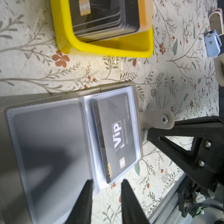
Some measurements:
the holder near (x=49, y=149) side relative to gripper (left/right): left
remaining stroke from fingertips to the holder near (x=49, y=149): 18 millimeters
